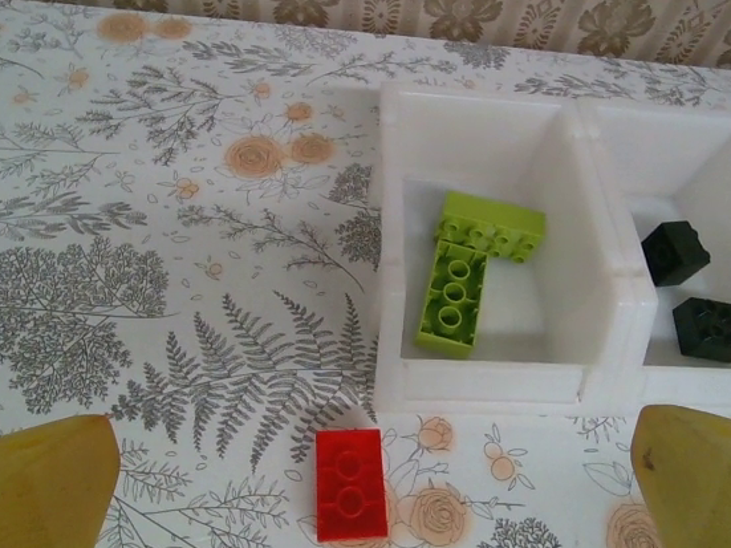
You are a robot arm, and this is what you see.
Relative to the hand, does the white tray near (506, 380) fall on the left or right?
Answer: right
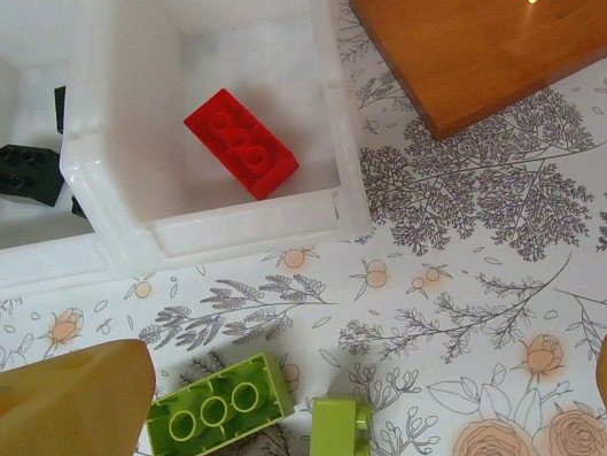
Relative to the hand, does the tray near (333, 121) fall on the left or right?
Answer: left
